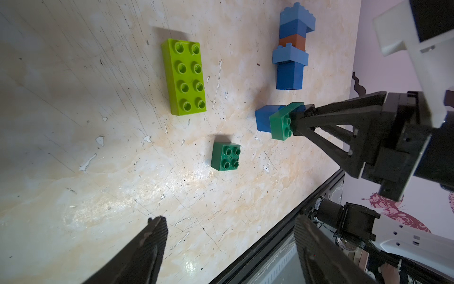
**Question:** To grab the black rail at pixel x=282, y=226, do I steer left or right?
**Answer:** Right, as far as I can tell.

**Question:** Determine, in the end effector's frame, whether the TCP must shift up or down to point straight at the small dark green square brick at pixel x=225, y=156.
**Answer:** Go down.

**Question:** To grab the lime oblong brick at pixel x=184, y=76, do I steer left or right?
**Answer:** Left, as far as I can tell.

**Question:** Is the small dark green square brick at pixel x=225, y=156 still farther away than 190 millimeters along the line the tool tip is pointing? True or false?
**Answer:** False

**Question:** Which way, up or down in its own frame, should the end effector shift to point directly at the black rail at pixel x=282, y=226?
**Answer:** In the gripper's frame, the vertical direction toward the black rail at pixel x=282, y=226 is down.

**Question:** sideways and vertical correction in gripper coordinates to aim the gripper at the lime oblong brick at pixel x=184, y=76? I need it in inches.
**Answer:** Move the gripper 1.6 inches left and 2.7 inches up.

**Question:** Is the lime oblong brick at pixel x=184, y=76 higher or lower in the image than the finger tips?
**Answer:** In the image, the lime oblong brick at pixel x=184, y=76 appears higher than the finger tips.

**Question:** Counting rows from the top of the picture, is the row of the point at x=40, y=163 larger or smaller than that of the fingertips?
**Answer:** The row number is smaller for the point at x=40, y=163.

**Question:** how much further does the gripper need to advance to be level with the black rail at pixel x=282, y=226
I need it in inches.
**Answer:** Close to 7.0 inches.

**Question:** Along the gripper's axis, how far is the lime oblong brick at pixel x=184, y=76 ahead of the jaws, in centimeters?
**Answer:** About 9.4 centimeters, forward only.

